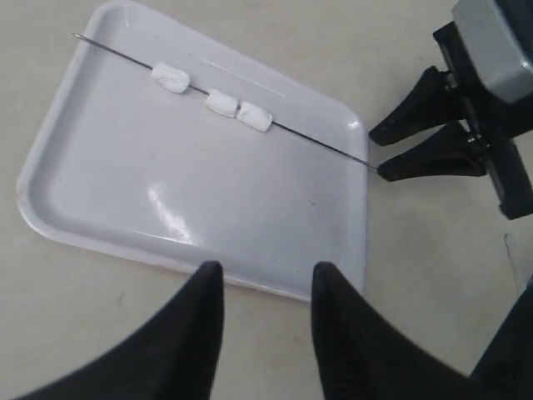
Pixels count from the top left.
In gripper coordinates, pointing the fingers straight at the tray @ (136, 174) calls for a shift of 9 cm to the left and 2 cm down.
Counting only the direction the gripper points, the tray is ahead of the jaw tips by 16 cm.
